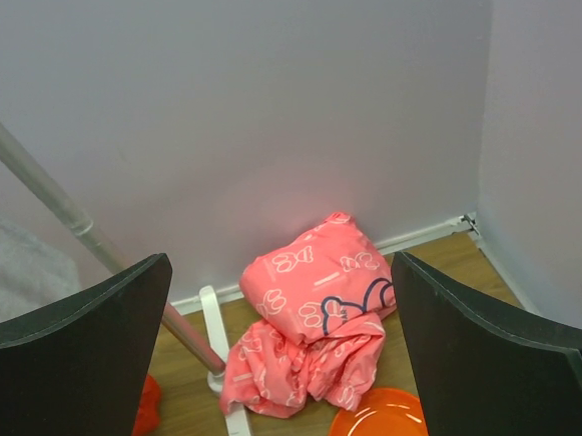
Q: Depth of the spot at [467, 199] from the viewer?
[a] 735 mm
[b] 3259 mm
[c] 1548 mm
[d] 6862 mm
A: a
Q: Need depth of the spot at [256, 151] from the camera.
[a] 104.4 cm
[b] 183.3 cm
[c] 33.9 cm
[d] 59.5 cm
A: d
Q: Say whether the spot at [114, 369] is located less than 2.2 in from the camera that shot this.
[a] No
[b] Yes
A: a
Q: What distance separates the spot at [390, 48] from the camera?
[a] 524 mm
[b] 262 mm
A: a
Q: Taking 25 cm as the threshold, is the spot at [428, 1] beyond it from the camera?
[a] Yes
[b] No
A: a
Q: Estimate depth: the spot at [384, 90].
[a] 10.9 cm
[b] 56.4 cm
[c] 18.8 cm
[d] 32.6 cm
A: b
